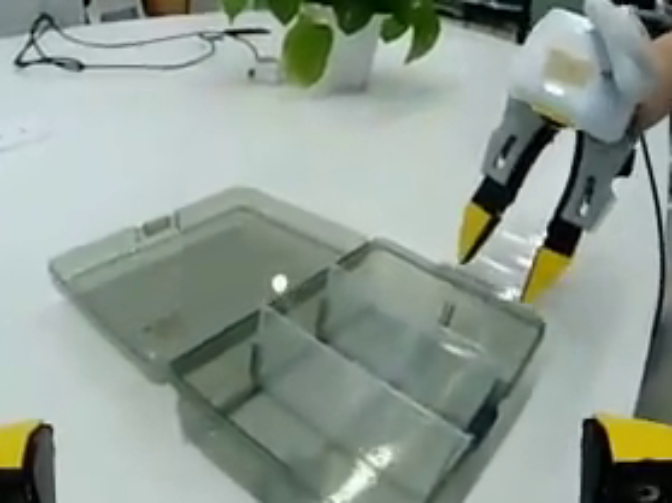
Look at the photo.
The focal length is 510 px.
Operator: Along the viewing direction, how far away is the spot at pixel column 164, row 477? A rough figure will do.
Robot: 21 cm
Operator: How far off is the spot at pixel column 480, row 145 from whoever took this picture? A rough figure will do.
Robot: 65 cm
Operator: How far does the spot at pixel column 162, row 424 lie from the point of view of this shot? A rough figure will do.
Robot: 23 cm
